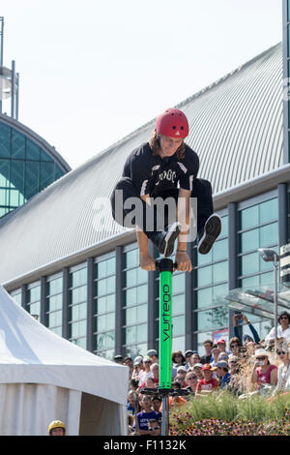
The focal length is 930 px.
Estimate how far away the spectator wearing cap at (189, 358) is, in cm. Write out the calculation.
Endpoints: (189, 349), (186, 369)
True size ~ 38.0 cm
Size in the image = sqrt((189 - 186)**2 + (369 - 349)**2) = 20 px
Distance = focal length * true size / size in the image = 930 * 38.0 / 20 = 1767.0 cm
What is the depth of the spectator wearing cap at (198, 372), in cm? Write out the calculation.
Endpoints: (198, 363), (198, 380)
True size ~ 28.2 cm
Size in the image = 380 - 363 = 17 px
Distance = focal length * true size / size in the image = 930 * 28.2 / 17 = 1542.7 cm
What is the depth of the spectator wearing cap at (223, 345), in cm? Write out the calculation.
Endpoints: (222, 338), (226, 353)
True size ~ 28.6 cm
Size in the image = sqrt((226 - 222)**2 + (353 - 338)**2) = 16 px
Distance = focal length * true size / size in the image = 930 * 28.6 / 16 = 1662.4 cm
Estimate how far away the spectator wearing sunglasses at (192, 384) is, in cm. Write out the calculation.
Endpoints: (190, 371), (194, 394)
True size ~ 38.4 cm
Size in the image = sqrt((194 - 190)**2 + (394 - 371)**2) = 23 px
Distance = focal length * true size / size in the image = 930 * 38.4 / 23 = 1552.7 cm
